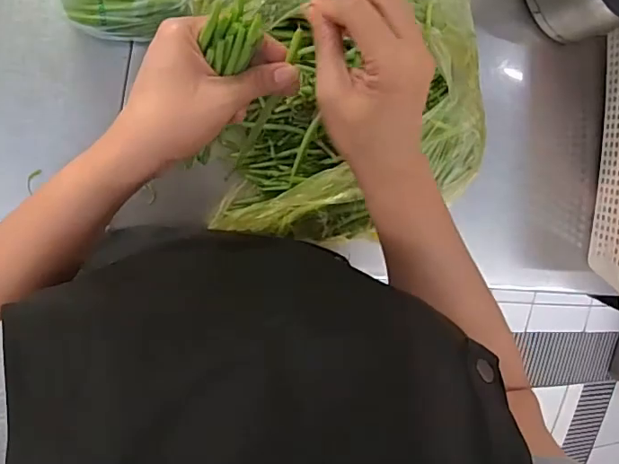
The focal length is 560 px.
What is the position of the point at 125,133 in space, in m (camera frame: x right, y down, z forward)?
(-0.110, -0.059, 0.317)

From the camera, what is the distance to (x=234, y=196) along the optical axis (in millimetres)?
562

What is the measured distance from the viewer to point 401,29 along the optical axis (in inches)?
12.75

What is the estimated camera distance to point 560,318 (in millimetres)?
1885

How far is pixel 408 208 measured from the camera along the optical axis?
37.3 centimetres

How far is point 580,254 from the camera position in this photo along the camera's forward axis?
2.319 feet

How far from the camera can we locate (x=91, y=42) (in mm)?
500

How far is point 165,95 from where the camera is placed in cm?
32.1

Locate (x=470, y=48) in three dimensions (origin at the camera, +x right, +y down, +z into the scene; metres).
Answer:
(0.174, -0.181, 0.534)

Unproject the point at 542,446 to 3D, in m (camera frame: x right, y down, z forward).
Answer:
(0.169, 0.150, 0.342)

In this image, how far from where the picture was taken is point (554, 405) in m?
1.963

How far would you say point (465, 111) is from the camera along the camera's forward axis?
1.688 ft
